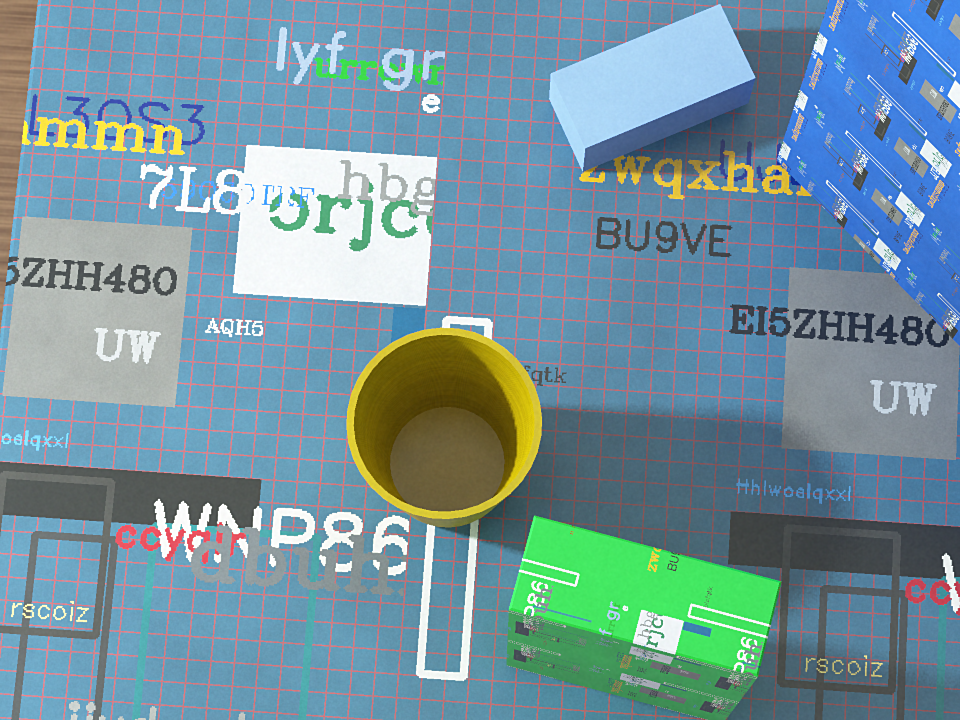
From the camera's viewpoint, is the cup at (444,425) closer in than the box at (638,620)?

No.

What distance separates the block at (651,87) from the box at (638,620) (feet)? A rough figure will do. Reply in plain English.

I'd say 1 ft.

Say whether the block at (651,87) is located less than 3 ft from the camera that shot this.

No.

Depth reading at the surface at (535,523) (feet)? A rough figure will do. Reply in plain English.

It's about 3 ft away.

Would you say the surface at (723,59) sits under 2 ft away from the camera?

No.

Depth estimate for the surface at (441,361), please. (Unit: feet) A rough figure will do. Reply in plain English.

That's 4 ft.

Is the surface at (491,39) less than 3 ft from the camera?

No.

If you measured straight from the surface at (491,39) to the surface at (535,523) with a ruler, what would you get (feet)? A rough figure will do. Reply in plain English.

I get 1 ft.

